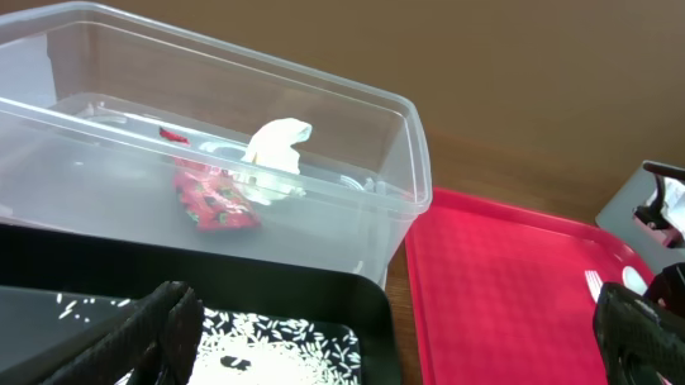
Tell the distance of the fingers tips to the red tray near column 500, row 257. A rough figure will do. 13 in
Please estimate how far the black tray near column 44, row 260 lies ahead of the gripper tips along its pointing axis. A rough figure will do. 4 in
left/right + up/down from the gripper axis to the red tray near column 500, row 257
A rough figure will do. Right by 4 in, then down by 8 in
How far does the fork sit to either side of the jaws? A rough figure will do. Right by 8 in
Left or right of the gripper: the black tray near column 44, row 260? Left
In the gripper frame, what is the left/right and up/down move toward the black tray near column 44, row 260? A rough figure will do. Left by 8 in, then down by 3 in
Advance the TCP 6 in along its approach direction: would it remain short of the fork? Yes
